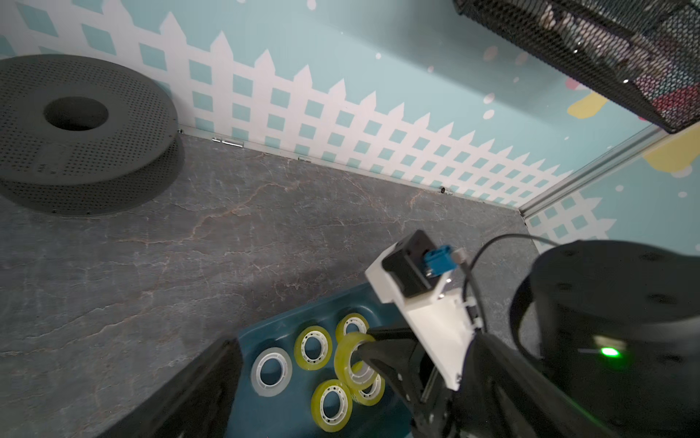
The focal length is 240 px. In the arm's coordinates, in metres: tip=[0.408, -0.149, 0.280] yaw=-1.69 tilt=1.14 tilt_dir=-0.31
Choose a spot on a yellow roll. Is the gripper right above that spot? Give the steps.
Yellow roll: at (334, 423)
Spot straight below the gripper: (268, 386)
Error right in the picture ≈ 0.082 m
Error up in the picture ≈ -0.032 m
Picture right, in the arm's axes = (cos(yaw), sin(yaw)) = (cos(-1.69), sin(-1.69)) = (-0.119, -0.993)
Picture up, in the arm's axes = (-sin(yaw), cos(yaw)) = (0.993, -0.119)
Move = error right * picture right + error up * picture up = 0.082 * (-0.119, -0.993) + (-0.032) * (0.993, -0.119) = (-0.042, -0.078) m
New position = tip + move = (0.408, -0.149) + (-0.042, -0.078) = (0.366, -0.227) m
Length of the move = sqrt((-0.042)^2 + (-0.078)^2) = 0.089 m
Lined up (within 0.02 m)? 0.089 >= 0.02, so no
